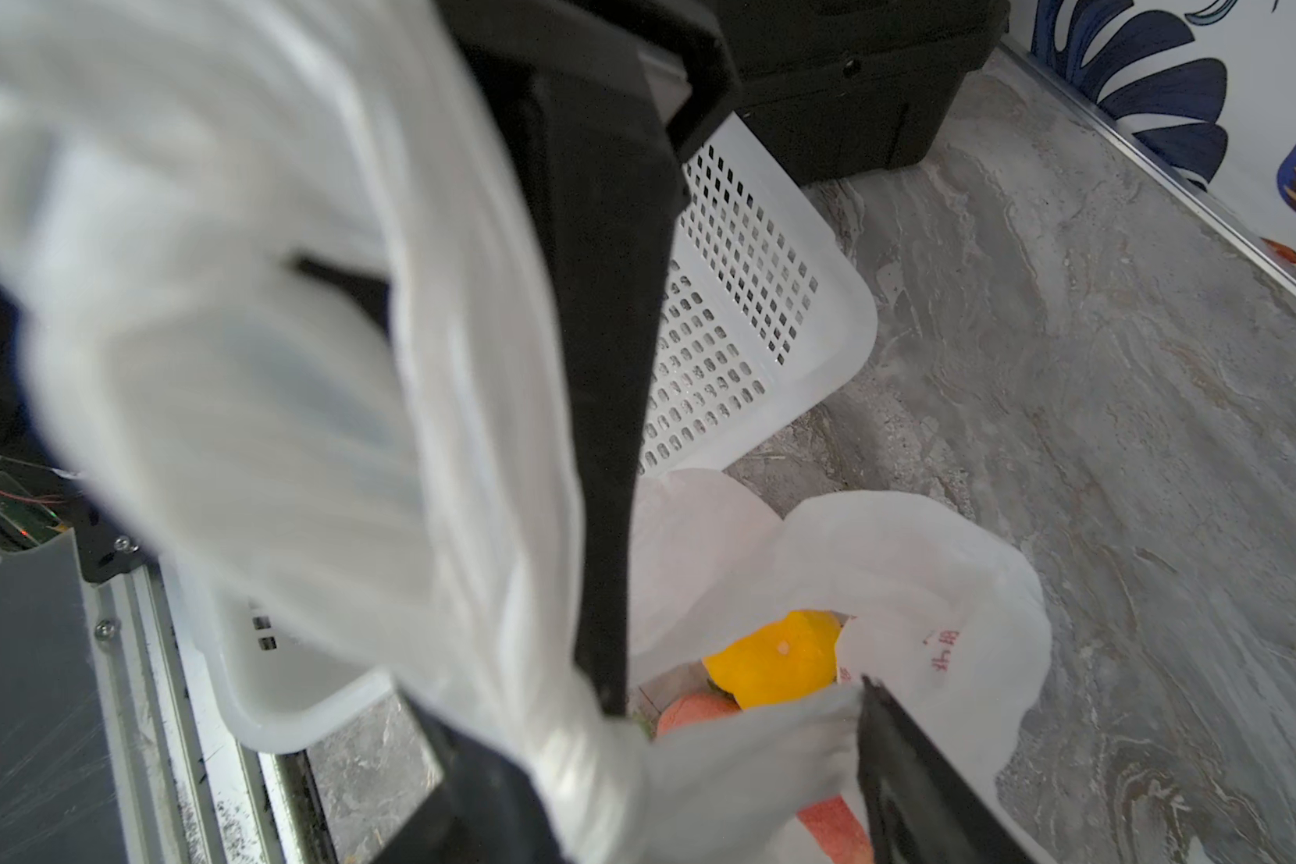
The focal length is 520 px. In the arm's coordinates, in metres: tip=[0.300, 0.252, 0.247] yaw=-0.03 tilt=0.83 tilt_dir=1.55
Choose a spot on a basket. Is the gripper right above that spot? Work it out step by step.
Basket: pixel (770, 313)
Spot straight below the gripper: (710, 665)
Error right in the image: about 0.038 m
Error up in the image: about 0.198 m
Image right, in the arm's axes = (cos(yaw), sin(yaw)) = (cos(-0.03), sin(-0.03)) = (1.000, -0.030)
Image up, in the arm's axes = (-sin(yaw), cos(yaw)) = (0.030, 1.000)
Move = error right * image right + error up * image up = 0.038 * (1.000, -0.030) + 0.198 * (0.030, 1.000) = (0.044, 0.197) m
New position = tip + move = (0.300, 0.252) + (0.044, 0.197) = (0.344, 0.449) m
Length of the move = sqrt(0.044^2 + 0.197^2) = 0.202 m
Lined up (within 0.02 m)? 0.202 >= 0.02, so no
